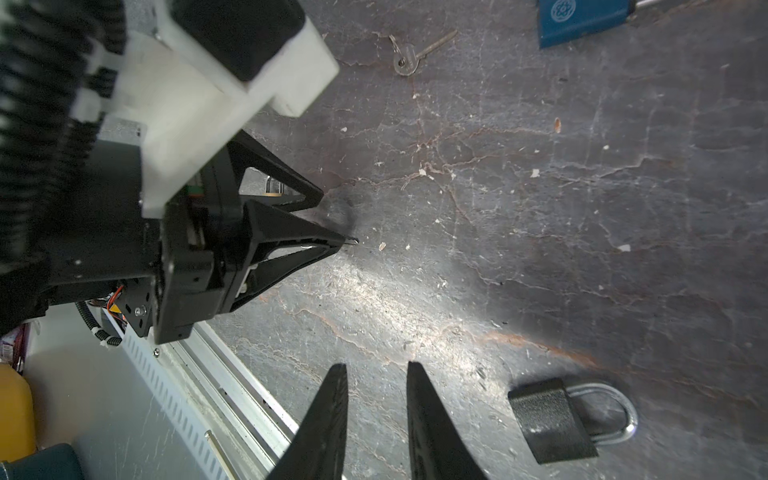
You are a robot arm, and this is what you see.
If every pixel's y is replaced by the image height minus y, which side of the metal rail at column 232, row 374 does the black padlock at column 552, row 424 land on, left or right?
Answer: right
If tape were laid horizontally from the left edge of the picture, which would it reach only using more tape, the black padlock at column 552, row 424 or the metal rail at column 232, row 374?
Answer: the black padlock
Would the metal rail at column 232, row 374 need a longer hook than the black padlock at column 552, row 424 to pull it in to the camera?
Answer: yes
